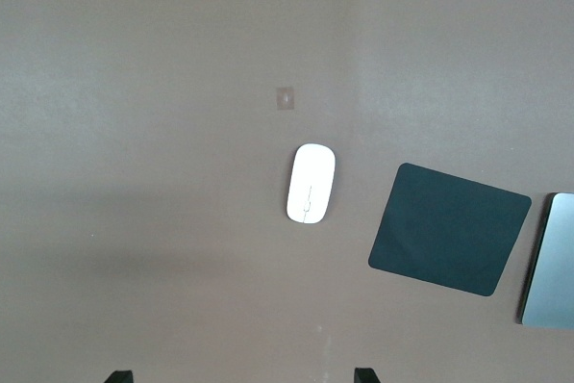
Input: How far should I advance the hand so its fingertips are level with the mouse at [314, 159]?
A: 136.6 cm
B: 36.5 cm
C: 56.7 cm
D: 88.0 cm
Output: B
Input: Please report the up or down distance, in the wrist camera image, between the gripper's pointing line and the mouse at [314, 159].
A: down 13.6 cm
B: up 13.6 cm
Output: B
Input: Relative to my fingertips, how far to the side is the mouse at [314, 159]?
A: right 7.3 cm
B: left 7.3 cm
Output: A
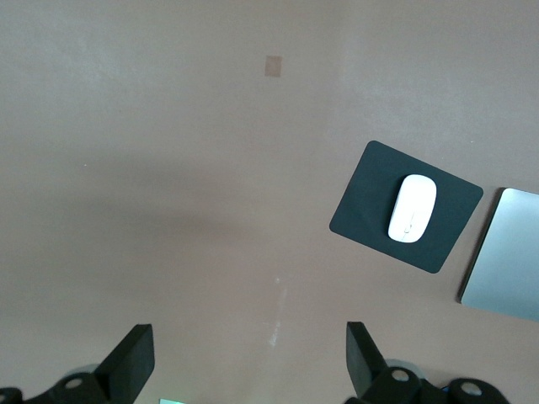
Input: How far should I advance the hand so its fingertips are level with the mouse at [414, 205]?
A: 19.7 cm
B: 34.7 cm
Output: B
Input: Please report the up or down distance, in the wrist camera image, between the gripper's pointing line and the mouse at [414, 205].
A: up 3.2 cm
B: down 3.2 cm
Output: A
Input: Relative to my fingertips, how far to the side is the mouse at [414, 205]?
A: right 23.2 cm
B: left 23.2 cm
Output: A
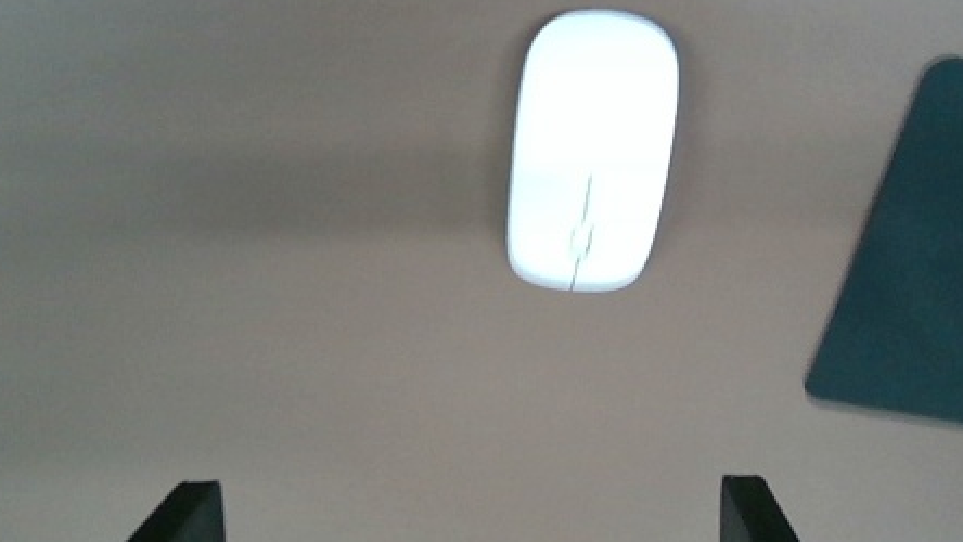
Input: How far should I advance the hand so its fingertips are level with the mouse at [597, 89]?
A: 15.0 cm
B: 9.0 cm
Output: A
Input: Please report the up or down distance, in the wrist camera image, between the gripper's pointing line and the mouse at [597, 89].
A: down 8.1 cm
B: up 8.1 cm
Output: B
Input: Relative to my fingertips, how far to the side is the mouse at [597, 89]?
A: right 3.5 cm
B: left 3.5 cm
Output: A
